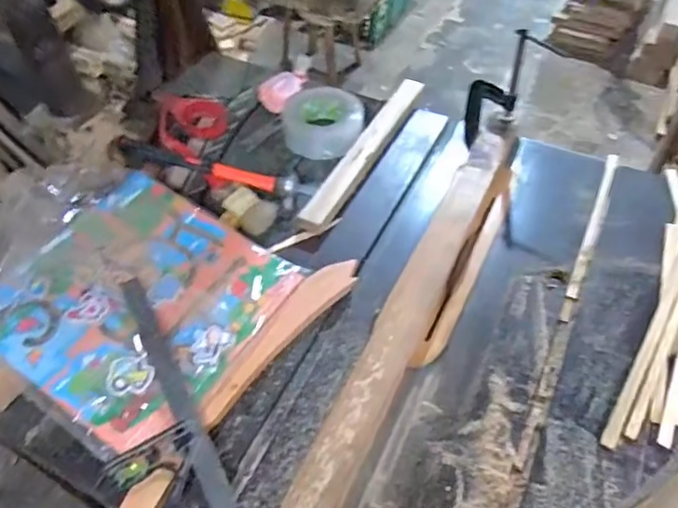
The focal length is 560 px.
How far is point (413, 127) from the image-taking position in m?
0.96

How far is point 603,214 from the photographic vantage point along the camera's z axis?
83.0cm

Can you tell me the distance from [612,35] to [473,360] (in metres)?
2.41

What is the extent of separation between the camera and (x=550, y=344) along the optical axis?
68.9 centimetres

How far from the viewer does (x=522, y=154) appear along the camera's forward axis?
91.9 centimetres

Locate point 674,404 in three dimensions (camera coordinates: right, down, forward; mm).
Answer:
(378, 169, 629)

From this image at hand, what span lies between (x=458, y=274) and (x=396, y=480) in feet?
0.93

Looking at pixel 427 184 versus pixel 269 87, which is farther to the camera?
pixel 269 87

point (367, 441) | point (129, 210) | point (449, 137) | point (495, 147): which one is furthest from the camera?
point (449, 137)

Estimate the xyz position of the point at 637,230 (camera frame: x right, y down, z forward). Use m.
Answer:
(0.428, -0.034, 0.802)

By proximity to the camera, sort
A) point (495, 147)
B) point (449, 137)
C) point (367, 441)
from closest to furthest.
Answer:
1. point (367, 441)
2. point (495, 147)
3. point (449, 137)

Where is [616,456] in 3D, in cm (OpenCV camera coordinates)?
(29.8, 21.7, 59.9)

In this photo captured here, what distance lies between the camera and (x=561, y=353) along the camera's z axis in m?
0.68

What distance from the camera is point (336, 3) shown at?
3.028ft

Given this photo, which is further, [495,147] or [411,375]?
[495,147]

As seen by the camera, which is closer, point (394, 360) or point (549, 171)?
point (394, 360)

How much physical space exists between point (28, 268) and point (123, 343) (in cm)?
17.5

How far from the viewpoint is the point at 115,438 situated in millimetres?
611

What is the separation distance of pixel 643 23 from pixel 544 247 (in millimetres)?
2197

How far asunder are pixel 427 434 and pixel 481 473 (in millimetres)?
68

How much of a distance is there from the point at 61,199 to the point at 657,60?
2582 millimetres

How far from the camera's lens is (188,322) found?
2.229 feet

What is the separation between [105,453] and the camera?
60.7cm
